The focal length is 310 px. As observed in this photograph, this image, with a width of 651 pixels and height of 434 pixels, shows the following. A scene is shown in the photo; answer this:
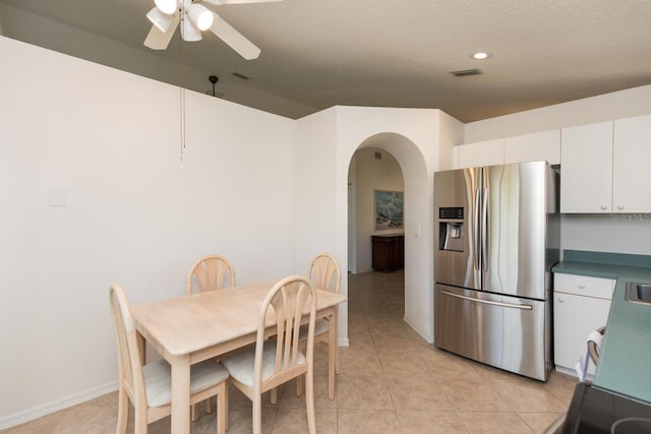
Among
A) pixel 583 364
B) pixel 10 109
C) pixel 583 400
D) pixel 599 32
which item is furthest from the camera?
pixel 599 32

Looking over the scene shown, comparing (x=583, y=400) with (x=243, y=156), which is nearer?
(x=583, y=400)

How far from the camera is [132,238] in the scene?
7.98 feet

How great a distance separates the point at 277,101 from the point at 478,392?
13.5ft

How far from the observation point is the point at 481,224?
268 centimetres

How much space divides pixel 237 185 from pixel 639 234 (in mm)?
3828

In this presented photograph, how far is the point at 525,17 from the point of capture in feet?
7.30

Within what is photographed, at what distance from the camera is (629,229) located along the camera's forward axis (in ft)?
9.38

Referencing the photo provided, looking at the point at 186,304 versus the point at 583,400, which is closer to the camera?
the point at 583,400

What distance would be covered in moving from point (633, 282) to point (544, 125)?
236cm

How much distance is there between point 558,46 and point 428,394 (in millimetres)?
3019

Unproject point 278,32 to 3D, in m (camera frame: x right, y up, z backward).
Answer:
(-0.40, 1.55, -2.55)

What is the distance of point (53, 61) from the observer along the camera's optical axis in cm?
210

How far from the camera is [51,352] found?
2.12m

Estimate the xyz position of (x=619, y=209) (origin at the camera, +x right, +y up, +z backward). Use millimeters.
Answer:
(2469, 60, -2559)

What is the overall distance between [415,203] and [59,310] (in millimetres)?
3321

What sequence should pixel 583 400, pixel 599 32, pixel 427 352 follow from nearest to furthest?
1. pixel 583 400
2. pixel 599 32
3. pixel 427 352

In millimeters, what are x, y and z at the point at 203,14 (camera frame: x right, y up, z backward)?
(-650, 1083, -1632)

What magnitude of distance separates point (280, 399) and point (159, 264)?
1.47 metres

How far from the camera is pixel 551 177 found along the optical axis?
2.68 metres

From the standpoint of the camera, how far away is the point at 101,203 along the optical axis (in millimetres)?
2287

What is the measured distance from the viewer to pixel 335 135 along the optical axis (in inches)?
125

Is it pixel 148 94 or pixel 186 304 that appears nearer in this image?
pixel 186 304
